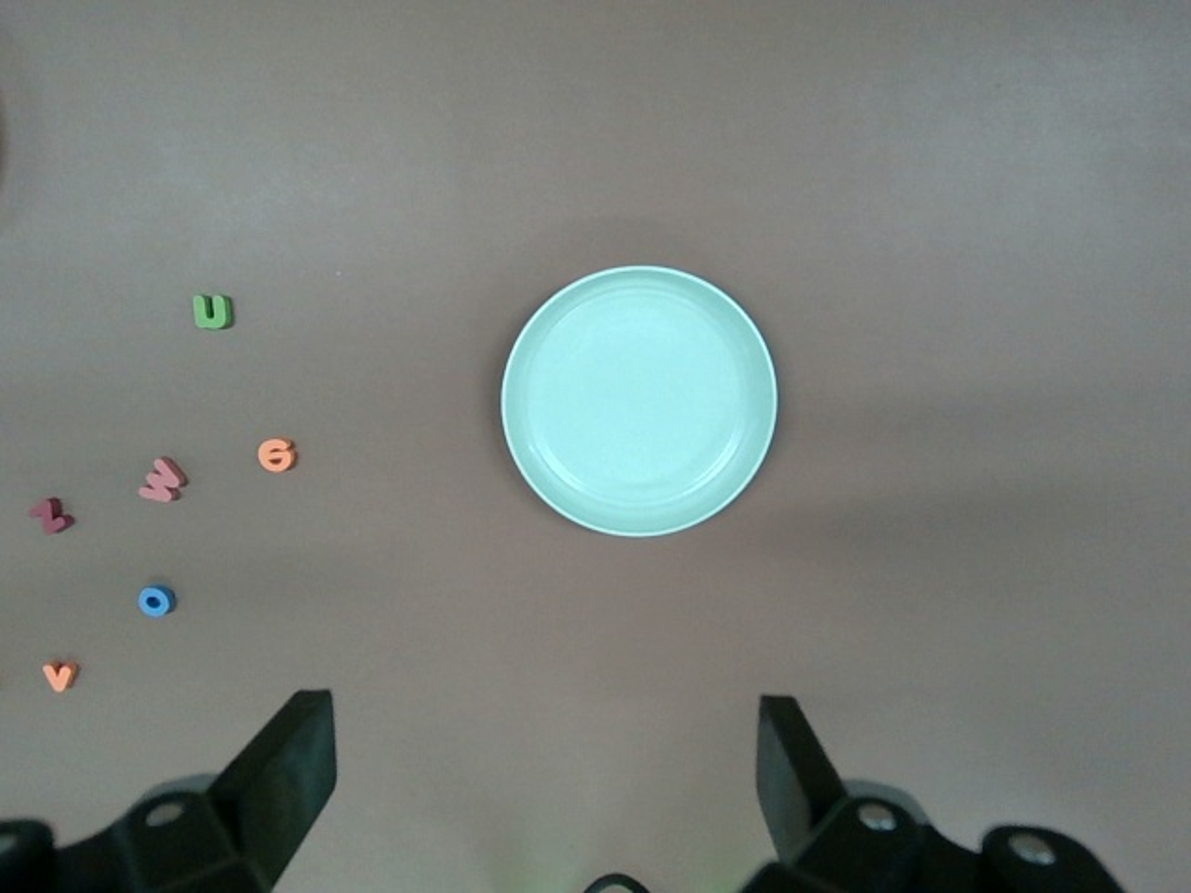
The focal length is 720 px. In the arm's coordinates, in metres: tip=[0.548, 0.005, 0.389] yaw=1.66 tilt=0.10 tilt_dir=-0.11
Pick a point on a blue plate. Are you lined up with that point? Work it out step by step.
Blue plate: at (639, 399)
Going straight down, the gripper lands at: (590, 418)
Gap right in the image ≈ 0.036 m
Gap up in the image ≈ 0.015 m
Image right, in the arm's axes = (cos(yaw), sin(yaw)) = (cos(1.66), sin(1.66)) = (-0.089, 0.996)
Image up, in the arm's axes = (-sin(yaw), cos(yaw)) = (-0.996, -0.089)
Move = gap right * image right + gap up * image up = 0.036 * (-0.089, 0.996) + 0.015 * (-0.996, -0.089) = (-0.018, 0.035) m
Target = tip + move = (0.548, 0.005) + (-0.018, 0.035) = (0.530, 0.040) m
Distance to move = sqrt((-0.018)^2 + 0.035^2) = 0.039 m
Lined up (within 0.02 m)? 0.039 >= 0.02, so no
